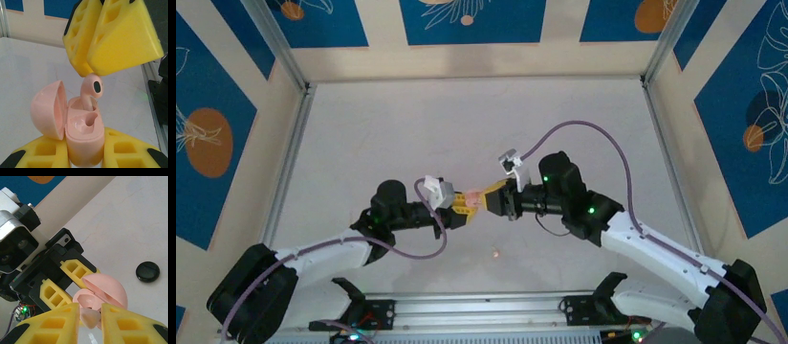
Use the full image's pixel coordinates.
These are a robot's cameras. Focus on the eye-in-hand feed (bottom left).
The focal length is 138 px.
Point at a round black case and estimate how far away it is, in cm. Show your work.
Pixel: (147, 271)
Opposite edges: (140, 280), (155, 264)
Span in the image = sqrt((155 - 140)**2 + (280 - 264)**2) = 22 px
Physical span ~ 4.9 cm
Distance = focal length * physical span / span in the image = 138 * 4.9 / 22 = 30.7 cm
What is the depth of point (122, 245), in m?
0.393
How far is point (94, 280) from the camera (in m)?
0.114
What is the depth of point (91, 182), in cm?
67.1
